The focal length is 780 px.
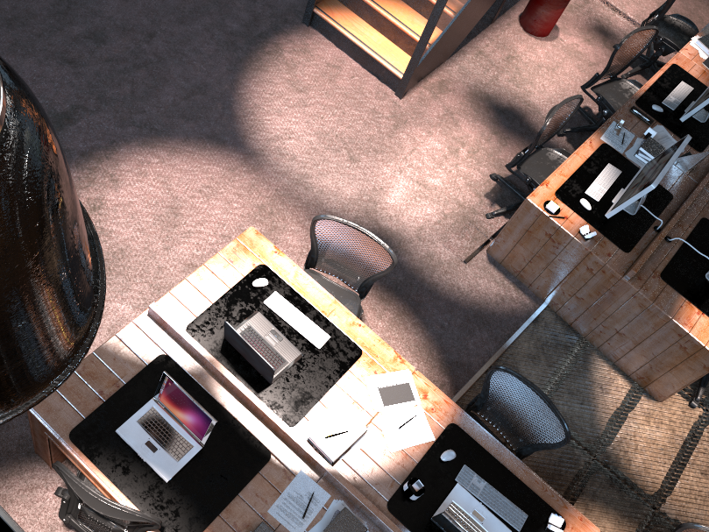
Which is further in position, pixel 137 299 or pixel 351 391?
pixel 137 299

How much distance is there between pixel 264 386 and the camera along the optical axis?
438 centimetres

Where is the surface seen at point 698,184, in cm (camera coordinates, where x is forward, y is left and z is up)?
(631, -273, 65)

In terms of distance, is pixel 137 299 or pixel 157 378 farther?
pixel 137 299

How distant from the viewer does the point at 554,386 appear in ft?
19.2

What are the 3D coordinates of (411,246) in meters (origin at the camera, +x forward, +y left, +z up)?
(6.15, -0.45, 0.15)

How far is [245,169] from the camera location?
609cm

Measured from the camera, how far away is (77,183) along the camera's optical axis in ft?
18.4

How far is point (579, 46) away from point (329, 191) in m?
3.60

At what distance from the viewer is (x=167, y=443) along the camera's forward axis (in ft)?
13.2

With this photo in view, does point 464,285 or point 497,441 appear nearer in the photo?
point 497,441

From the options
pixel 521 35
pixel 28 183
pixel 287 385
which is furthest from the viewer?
pixel 521 35

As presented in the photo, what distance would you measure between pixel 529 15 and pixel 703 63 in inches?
67.4

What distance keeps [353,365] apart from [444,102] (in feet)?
11.1

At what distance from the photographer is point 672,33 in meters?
7.89

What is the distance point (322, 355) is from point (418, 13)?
3781 millimetres

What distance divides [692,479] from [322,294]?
10.2 feet

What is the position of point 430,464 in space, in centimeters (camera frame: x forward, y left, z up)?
(442, -43, -111)

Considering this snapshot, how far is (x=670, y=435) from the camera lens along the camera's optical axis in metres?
5.90

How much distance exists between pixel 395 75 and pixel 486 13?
68.6 inches

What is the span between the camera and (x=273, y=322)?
15.1 ft

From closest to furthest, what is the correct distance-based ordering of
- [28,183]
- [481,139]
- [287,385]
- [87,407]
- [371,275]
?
[28,183] < [87,407] < [287,385] < [371,275] < [481,139]

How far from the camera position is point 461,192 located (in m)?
6.59
